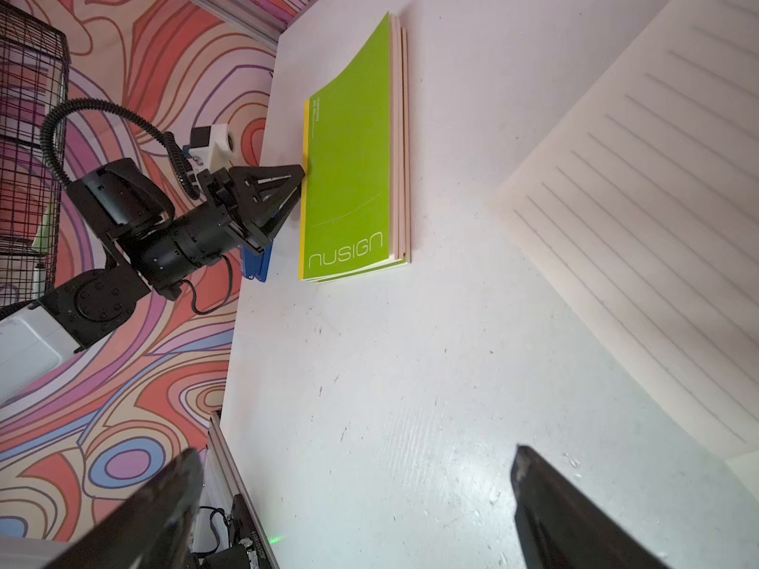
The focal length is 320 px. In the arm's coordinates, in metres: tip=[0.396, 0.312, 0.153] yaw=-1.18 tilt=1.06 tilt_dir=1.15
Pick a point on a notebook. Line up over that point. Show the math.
Notebook: at (347, 188)
Where the gripper would land: (552, 419)
Offset right in the picture: about -0.155 m
Offset up in the picture: about 0.186 m
Picture right, in the arm's axes = (cos(yaw), sin(yaw)) = (cos(-1.18), sin(-1.18)) = (0.381, -0.925)
Picture up, in the arm's axes = (-sin(yaw), cos(yaw)) = (0.925, 0.381)
Move = offset right * picture right + offset up * picture up = -0.155 * (0.381, -0.925) + 0.186 * (0.925, 0.381) = (0.113, 0.214) m
Target = tip + move = (0.396, 0.312) + (0.113, 0.214) = (0.509, 0.526) m
Length of the move = sqrt(0.113^2 + 0.214^2) = 0.242 m
Lined up to begin with (within 0.02 m)? 0.242 >= 0.02, so no
